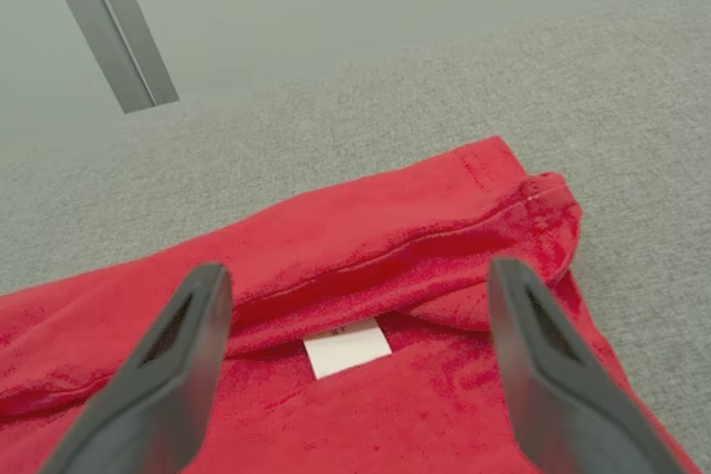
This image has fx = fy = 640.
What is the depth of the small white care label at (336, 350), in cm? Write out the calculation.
Actual span ≈ 2.5 cm
Edges: (310, 359), (383, 335)
Apparent span = √((383 − 310)² + (359 − 335)²) = 77 px
Distance = focal length × actual span / apparent span = 640 × 2.5 / 77 = 20.8 cm
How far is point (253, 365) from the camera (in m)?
0.22
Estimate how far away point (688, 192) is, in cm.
24.3
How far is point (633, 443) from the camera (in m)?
0.07
